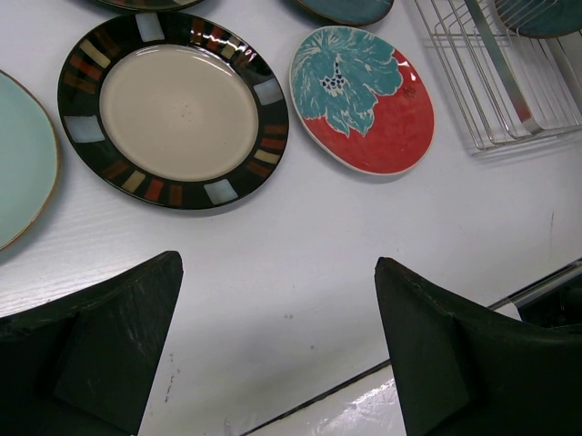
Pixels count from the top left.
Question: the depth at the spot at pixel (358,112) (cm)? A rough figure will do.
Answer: Somewhere near 46 cm.

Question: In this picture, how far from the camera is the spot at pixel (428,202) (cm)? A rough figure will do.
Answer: It's about 48 cm away.

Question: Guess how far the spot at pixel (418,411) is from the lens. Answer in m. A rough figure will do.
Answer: Its depth is about 0.10 m.

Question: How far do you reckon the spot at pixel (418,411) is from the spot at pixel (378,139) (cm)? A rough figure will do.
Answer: 40 cm or so.

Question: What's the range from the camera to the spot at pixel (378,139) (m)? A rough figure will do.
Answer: Roughly 0.46 m.

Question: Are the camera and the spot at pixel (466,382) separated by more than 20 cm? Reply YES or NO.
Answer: NO.

